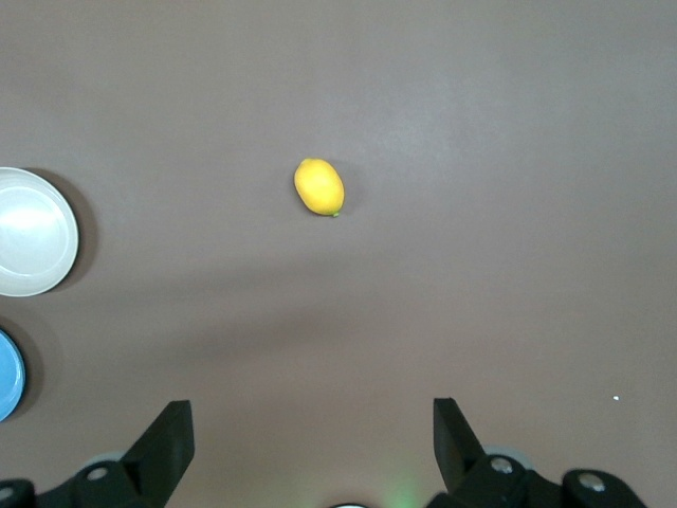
The small bright yellow dimpled lemon lies ahead of the gripper tips, along the gripper axis, by 425 millimeters.
